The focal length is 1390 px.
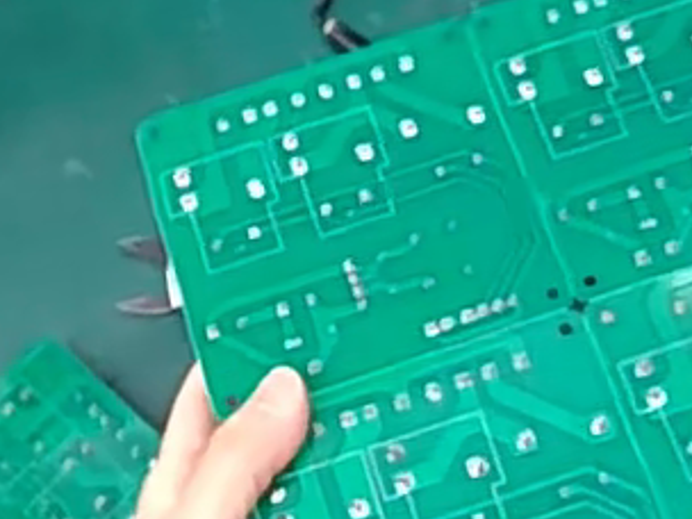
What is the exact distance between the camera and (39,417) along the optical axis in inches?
19.44

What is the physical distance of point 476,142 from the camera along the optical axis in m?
0.37

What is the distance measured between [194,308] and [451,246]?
0.07 meters

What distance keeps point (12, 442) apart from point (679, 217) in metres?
0.26

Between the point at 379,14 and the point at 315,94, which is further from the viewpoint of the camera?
the point at 379,14

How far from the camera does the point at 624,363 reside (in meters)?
0.33

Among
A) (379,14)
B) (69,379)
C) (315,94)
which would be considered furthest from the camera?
(379,14)

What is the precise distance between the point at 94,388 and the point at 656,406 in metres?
0.24

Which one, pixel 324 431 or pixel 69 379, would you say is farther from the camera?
pixel 69 379

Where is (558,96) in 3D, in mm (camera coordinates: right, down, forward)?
(56, -43, 369)

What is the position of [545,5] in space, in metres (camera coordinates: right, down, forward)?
(0.054, -0.068, 0.383)

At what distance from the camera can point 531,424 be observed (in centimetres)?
33.1

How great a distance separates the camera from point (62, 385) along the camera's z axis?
1.634 feet

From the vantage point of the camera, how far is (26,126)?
21.66 inches

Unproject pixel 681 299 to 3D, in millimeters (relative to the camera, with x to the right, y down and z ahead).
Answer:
(82, 10, 339)

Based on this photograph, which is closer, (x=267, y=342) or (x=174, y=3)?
(x=267, y=342)

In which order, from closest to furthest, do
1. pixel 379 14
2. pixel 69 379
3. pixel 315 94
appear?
pixel 315 94
pixel 69 379
pixel 379 14

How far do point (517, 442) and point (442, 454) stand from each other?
0.02 metres

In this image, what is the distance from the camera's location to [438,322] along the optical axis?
346 millimetres

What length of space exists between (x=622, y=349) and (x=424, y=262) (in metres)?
0.06

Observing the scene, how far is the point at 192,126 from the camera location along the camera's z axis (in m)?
0.38

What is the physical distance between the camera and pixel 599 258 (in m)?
0.35

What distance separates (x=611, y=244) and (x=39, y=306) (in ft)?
0.85
